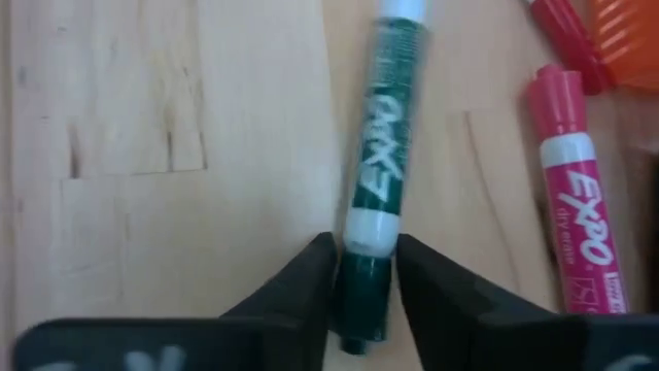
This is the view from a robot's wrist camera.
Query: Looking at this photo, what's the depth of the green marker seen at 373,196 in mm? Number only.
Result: 100
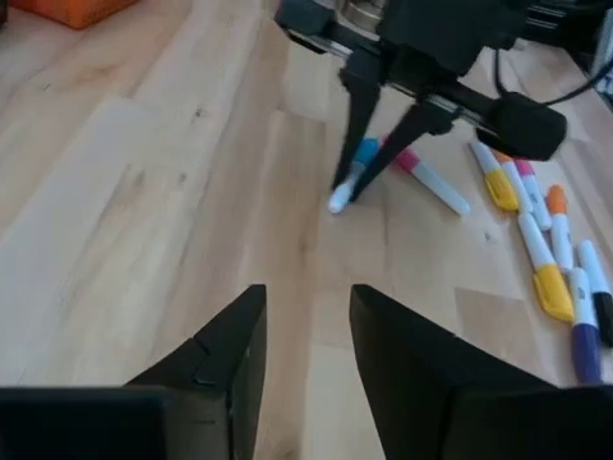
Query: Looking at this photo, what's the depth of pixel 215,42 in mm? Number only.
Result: 398
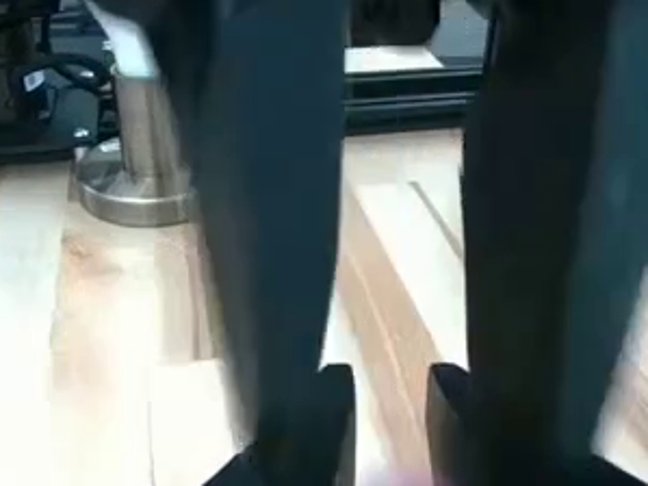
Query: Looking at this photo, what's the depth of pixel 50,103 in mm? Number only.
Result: 483
